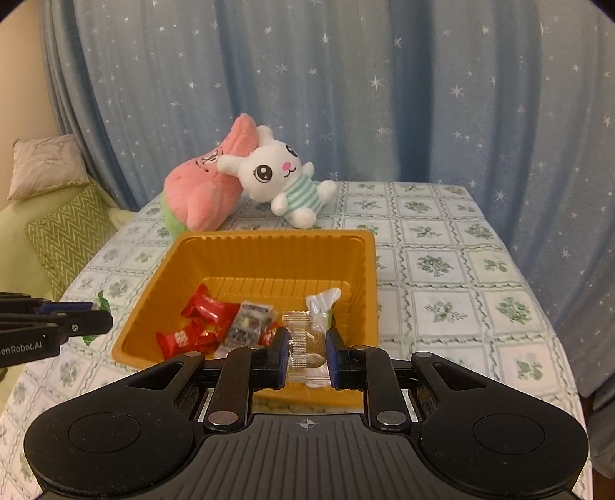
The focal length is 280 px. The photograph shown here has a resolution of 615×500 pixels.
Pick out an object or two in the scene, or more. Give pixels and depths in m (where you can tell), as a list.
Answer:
- orange tray (269, 249): 0.375 m
- clear-wrapped candy (305, 344)

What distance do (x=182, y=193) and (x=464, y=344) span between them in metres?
0.463

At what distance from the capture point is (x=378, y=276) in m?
0.385

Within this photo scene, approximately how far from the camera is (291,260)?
1.238ft

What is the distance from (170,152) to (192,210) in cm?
66.0

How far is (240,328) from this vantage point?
316mm

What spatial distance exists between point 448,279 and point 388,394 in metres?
0.346

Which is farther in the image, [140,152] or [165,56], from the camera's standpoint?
[140,152]

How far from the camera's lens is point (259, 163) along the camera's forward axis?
433 mm

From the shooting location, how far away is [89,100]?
86.4 centimetres

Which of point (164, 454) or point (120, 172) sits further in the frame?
point (120, 172)

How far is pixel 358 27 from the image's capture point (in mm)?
412

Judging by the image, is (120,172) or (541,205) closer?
(541,205)

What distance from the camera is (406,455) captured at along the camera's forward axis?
0.145ft

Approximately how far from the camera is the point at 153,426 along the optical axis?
49 mm

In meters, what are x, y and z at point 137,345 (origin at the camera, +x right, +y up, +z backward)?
(-0.195, -0.091, -0.279)

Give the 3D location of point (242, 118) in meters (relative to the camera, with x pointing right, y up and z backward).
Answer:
(-0.110, 0.252, -0.435)

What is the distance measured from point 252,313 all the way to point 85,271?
42.6 centimetres
